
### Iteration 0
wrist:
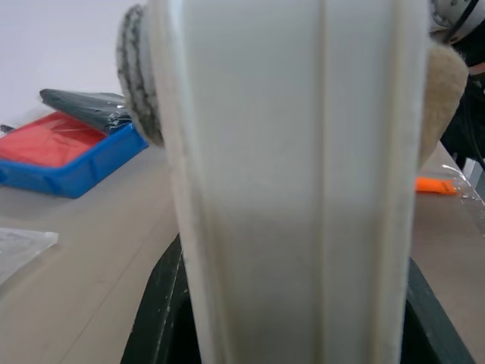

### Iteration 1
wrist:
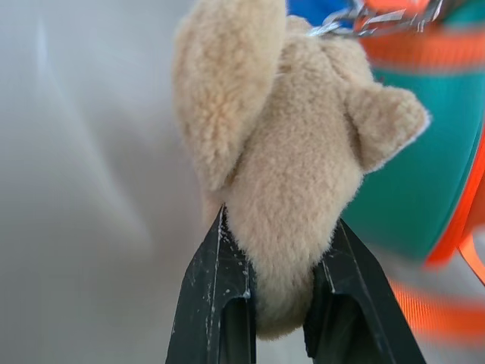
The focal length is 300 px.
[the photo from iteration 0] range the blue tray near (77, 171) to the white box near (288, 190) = 50 centimeters
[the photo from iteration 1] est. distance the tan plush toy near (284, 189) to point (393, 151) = 3 centimeters
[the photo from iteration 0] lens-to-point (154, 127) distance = 6 centimeters
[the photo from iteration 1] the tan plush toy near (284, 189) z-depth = 6 centimeters
